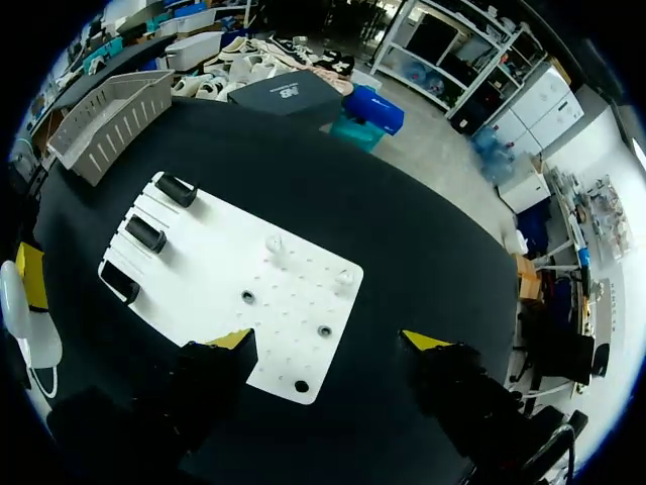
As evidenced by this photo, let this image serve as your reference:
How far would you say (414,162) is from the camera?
4.982ft

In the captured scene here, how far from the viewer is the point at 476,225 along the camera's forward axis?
33.6 centimetres

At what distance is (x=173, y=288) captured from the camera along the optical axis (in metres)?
0.17

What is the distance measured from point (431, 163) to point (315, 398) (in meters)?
1.93

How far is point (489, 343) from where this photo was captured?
26.3 centimetres

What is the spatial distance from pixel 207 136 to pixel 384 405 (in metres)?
0.43

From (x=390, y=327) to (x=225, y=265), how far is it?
192 millimetres

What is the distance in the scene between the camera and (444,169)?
1.62m

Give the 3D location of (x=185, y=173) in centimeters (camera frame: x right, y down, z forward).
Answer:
(-18.8, -10.7, 22.1)

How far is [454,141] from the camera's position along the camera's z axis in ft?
6.26

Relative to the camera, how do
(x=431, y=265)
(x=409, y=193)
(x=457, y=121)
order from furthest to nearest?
(x=457, y=121) → (x=409, y=193) → (x=431, y=265)

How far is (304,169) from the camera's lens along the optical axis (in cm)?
26.6

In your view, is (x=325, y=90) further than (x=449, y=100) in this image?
No

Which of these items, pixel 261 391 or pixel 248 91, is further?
pixel 248 91

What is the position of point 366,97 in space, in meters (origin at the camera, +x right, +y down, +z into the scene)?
(0.216, -0.858, 0.926)

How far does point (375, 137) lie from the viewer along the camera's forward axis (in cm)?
101.6

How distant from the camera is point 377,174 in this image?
297 millimetres

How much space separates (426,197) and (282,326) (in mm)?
287

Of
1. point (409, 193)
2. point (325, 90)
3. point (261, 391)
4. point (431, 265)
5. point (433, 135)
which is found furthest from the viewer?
point (433, 135)

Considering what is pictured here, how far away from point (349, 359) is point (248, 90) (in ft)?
2.29

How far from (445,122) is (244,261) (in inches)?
116.63

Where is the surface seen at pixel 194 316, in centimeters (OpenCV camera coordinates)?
(-12.9, 6.1, 17.2)

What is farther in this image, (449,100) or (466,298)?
(449,100)
